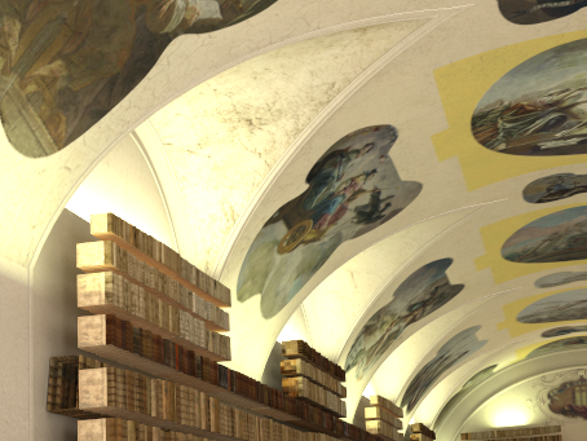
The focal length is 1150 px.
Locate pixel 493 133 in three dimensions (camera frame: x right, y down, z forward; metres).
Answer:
(2.95, -1.29, 16.90)

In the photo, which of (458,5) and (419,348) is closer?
(458,5)

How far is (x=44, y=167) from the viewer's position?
33.8 feet

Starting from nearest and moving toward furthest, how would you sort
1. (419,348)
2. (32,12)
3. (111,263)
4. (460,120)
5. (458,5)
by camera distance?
(32,12) < (111,263) < (458,5) < (460,120) < (419,348)

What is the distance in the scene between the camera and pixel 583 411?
37898 millimetres

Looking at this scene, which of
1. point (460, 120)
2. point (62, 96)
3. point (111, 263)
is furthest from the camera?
point (460, 120)

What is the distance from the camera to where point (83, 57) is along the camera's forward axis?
9951 millimetres

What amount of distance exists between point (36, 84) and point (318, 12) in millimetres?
3326

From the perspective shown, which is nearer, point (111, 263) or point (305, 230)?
point (111, 263)

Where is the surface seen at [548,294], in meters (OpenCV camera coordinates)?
(6.59, 1.89, 29.11)

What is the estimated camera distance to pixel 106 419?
1054 cm

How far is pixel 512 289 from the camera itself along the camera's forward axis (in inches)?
1083

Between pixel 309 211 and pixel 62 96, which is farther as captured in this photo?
pixel 309 211

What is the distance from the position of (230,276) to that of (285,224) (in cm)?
112

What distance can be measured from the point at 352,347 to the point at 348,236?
5.30 metres

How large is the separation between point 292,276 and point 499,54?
503 cm

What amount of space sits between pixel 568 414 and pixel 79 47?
103 feet

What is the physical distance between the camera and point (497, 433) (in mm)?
37607

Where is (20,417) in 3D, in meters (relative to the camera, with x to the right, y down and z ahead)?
(-2.30, 1.67, 9.99)

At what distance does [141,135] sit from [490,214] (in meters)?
8.73

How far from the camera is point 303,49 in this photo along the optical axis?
1296 centimetres

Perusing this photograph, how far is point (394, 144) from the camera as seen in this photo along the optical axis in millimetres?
15934

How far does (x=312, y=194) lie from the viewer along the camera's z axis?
1578cm
